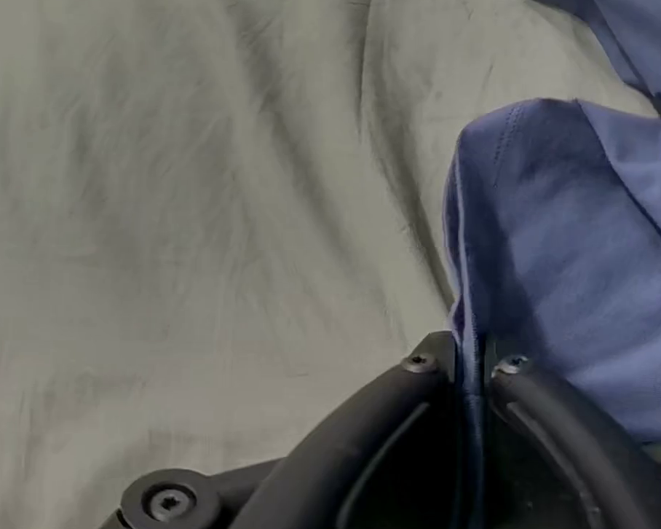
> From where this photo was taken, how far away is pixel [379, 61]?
17.7 centimetres.
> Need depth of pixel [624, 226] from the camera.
11.0 centimetres.
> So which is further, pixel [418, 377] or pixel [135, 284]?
Pixel [135, 284].
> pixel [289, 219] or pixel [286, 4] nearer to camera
Pixel [289, 219].
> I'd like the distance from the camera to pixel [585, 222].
11.5 centimetres.
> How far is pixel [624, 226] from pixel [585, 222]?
1.4 centimetres.
